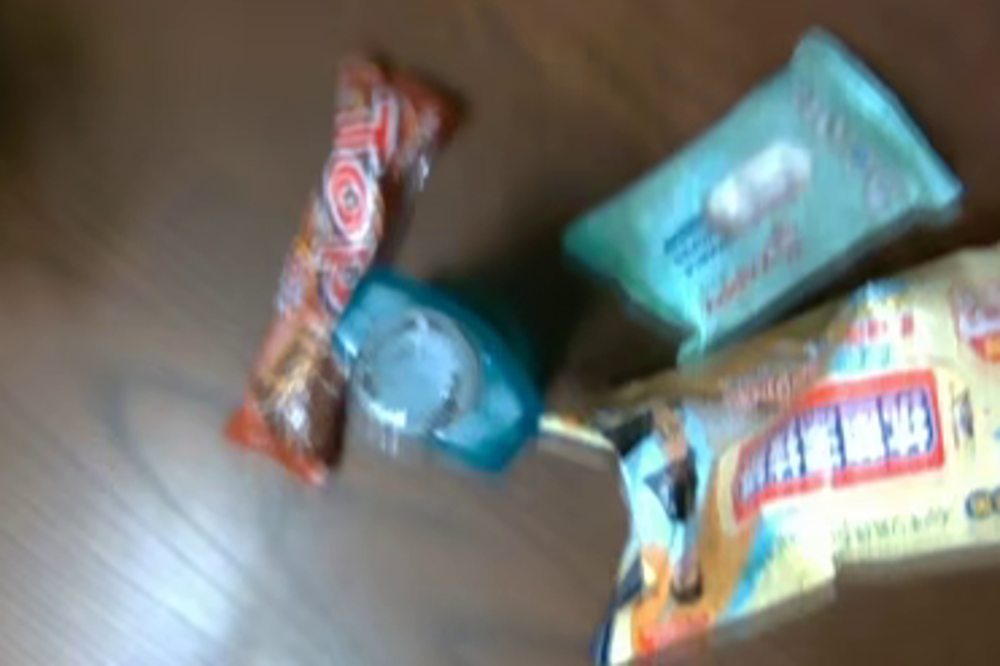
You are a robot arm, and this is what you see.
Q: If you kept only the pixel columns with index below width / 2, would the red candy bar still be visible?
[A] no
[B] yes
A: B
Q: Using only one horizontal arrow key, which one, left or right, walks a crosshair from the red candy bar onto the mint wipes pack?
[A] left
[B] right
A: B
